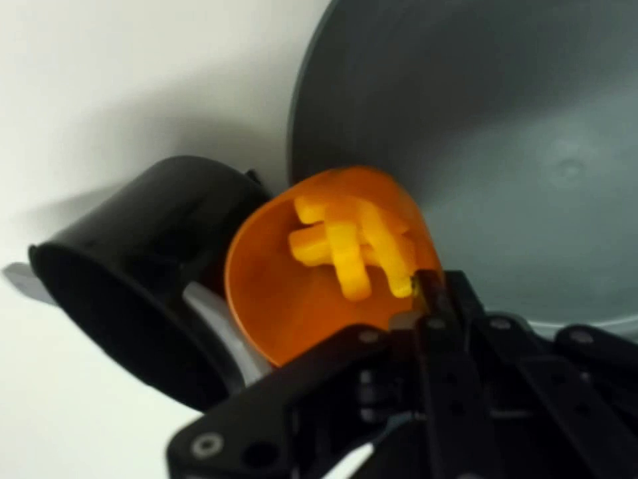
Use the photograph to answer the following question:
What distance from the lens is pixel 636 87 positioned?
194 mm

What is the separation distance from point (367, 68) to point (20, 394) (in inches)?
18.14

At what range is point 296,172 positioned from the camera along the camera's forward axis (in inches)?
8.91

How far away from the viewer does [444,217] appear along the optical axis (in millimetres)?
251

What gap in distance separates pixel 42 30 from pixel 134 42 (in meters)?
0.05

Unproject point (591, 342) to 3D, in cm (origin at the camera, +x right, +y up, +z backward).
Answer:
(6.5, -2.5, -11.4)

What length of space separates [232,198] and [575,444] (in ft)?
0.58

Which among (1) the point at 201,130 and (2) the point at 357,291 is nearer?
(2) the point at 357,291

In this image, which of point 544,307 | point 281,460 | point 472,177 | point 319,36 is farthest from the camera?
point 544,307

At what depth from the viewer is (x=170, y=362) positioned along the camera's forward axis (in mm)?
252

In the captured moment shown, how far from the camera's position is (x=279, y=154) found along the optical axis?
258 millimetres

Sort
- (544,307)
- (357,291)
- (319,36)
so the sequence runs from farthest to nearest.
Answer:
(544,307) → (319,36) → (357,291)

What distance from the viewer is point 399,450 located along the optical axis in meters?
0.09

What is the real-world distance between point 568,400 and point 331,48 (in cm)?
17.4

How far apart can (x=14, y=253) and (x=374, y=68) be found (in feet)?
0.98

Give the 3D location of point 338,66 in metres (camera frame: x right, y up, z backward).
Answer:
(0.009, 0.075, -0.211)

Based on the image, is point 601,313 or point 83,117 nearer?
point 601,313

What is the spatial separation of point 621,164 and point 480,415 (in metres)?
0.18

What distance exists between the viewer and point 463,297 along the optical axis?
144 mm

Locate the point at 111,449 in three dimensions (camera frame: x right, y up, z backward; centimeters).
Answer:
(-20.3, -20.6, -49.2)

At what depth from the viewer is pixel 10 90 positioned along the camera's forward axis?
28.5 centimetres

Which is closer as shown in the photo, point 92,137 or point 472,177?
point 472,177

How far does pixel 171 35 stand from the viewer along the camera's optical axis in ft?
0.78
